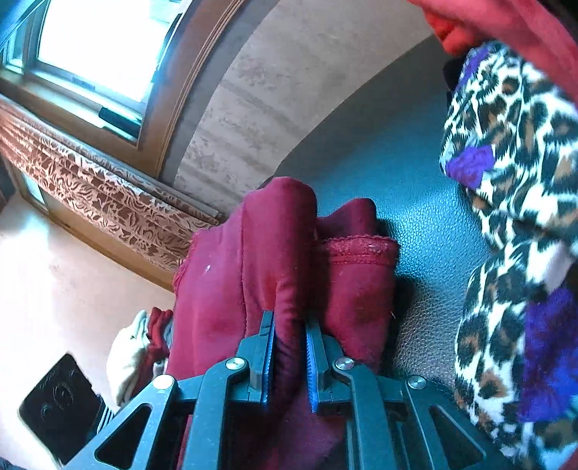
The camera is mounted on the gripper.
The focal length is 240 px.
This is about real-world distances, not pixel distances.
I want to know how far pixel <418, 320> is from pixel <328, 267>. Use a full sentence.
Taking depth into account, pixel <418, 320> and pixel <328, 267> are 59 mm apart.
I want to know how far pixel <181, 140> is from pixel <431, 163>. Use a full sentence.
Taking depth into account, pixel <181, 140> and pixel <431, 163> are 729 mm apart.
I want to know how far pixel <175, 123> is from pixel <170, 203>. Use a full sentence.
Taking depth into account, pixel <175, 123> and pixel <170, 203> are 277 mm apart.
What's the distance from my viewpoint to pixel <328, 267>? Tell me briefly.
The depth of pixel <328, 267> is 114 mm.
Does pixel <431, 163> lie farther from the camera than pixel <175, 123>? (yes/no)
No.
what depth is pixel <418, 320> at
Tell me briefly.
Measured from the camera, pixel <418, 320> is 106 mm away.
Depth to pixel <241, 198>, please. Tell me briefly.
Pixel <241, 198> has a depth from the camera of 840 mm.
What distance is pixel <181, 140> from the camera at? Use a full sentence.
From the viewpoint of this photo, pixel <181, 140> is 661 mm away.
